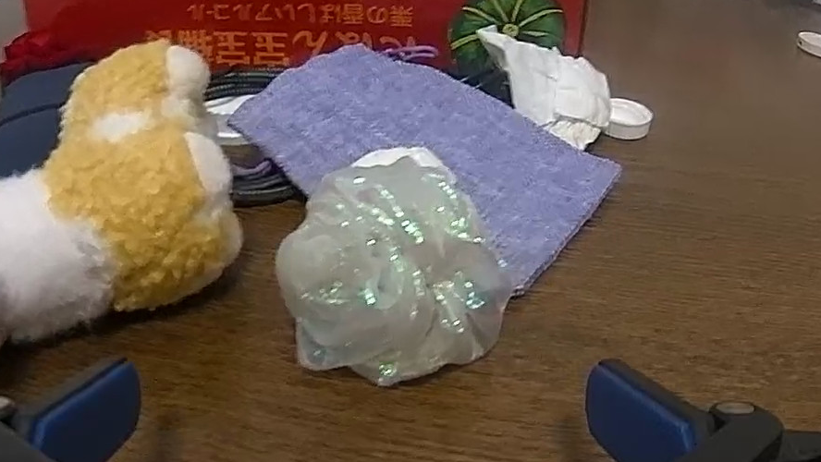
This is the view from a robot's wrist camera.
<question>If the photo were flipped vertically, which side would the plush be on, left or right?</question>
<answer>left</answer>
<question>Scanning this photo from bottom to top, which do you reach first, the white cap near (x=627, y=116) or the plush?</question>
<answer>the plush</answer>
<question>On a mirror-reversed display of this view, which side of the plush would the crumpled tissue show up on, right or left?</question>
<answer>left</answer>
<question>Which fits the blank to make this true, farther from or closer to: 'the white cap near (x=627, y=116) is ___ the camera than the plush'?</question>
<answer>farther from</answer>
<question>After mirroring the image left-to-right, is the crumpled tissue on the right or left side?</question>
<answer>left</answer>
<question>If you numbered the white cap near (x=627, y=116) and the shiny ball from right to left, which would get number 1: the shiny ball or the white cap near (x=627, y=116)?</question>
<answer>the white cap</answer>
